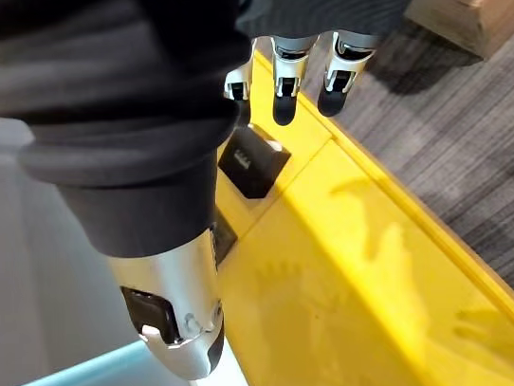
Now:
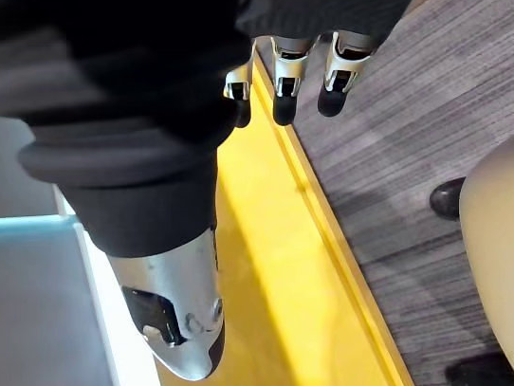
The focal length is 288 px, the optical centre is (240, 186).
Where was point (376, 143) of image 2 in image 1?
out of view
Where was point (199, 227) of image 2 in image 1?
on the gripper
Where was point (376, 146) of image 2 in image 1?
out of view
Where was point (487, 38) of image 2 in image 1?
out of view
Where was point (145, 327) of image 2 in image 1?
on the gripper
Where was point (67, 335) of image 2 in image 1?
out of view
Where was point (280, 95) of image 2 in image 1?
on the gripper
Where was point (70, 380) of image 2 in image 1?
out of view
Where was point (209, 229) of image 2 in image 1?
on the gripper
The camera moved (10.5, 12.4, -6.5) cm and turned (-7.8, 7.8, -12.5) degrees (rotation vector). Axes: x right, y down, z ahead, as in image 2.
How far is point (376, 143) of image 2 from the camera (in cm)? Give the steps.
Same point in image 1: out of view, so can't triangulate
Depth by eye ≈ 60.9 cm
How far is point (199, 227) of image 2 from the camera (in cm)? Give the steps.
Same point in image 1: it moves with the camera, so can't triangulate
Depth by eye ≈ 6.2 cm
